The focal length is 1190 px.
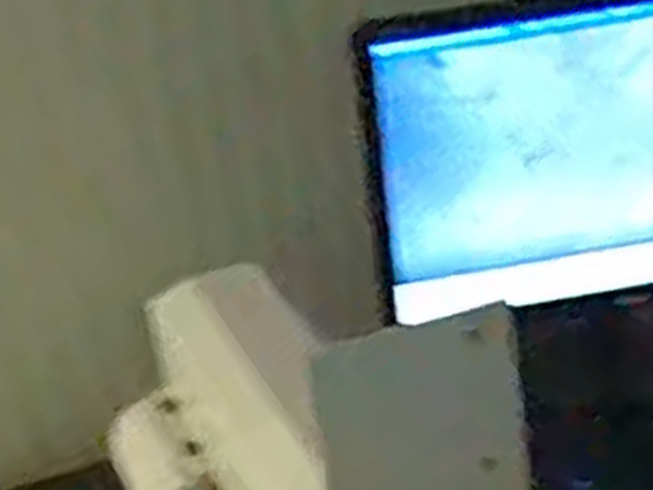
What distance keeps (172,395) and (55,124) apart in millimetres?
329

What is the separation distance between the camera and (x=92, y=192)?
1.248 meters

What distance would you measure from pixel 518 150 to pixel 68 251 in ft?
1.652

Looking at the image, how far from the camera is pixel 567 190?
101.8cm

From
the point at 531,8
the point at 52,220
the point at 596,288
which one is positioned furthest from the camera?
the point at 52,220

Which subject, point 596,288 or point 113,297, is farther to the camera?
point 113,297

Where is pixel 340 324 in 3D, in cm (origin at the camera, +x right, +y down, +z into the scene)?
(1.5, 8.8, 130.0)

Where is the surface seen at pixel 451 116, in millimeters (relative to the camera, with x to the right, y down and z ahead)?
(102, -104, 973)

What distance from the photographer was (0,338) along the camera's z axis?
122.7 centimetres

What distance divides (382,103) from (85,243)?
424 millimetres

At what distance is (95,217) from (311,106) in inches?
9.98

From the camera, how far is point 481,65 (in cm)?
94.6

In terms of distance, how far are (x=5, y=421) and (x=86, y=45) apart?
391 millimetres

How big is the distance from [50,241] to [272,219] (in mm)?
231

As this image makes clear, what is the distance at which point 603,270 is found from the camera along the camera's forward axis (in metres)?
1.056

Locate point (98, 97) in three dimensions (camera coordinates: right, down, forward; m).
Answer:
(-0.231, -0.150, 1.221)

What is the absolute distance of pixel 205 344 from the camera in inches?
38.51

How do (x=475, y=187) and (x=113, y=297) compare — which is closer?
(x=475, y=187)

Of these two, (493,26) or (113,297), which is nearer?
(493,26)

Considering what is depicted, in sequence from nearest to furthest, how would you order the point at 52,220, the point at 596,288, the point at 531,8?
the point at 531,8 → the point at 596,288 → the point at 52,220

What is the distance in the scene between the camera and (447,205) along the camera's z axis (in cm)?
101.2

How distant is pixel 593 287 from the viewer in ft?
3.466

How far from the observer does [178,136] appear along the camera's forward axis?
1235mm
